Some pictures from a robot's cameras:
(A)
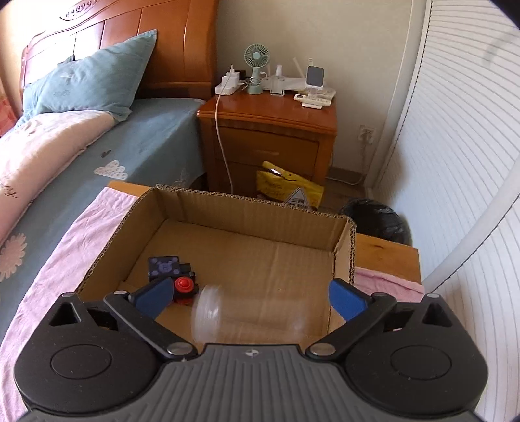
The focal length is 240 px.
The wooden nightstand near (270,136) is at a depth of 75.6cm.
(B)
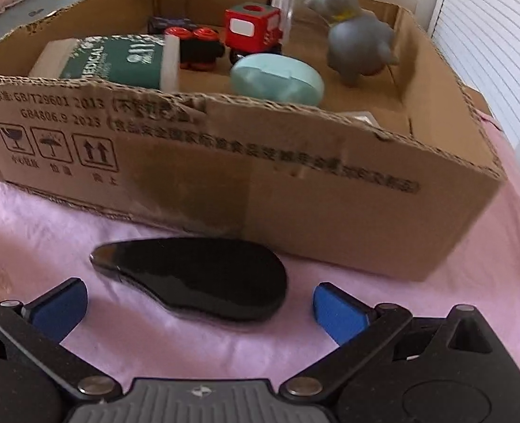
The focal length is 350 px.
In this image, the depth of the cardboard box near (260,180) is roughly 12.8cm.
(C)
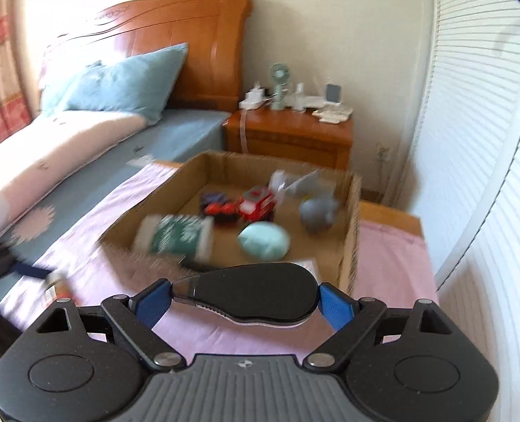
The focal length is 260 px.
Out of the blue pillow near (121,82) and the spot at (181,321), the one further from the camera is the blue pillow near (121,82).
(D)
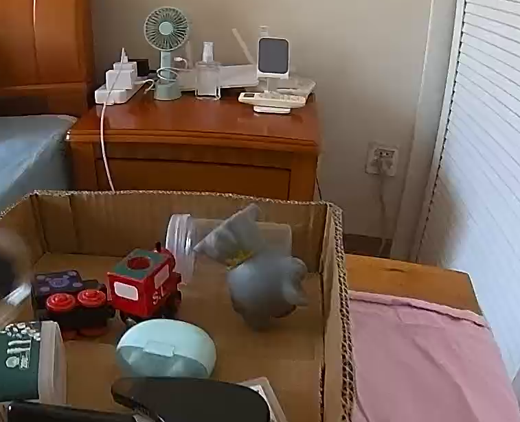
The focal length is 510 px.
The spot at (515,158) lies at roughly 79.9cm from the camera.
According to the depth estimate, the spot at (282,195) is 96.1cm from the camera.
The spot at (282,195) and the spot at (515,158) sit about 43.3cm from each other.
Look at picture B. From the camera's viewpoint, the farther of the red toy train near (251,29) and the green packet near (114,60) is the red toy train.
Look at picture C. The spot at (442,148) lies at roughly 72.8cm from the camera.
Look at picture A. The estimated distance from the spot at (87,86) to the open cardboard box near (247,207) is 91.5cm.
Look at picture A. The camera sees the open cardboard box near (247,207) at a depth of 27.6cm.
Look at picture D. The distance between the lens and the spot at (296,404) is 27.6cm.
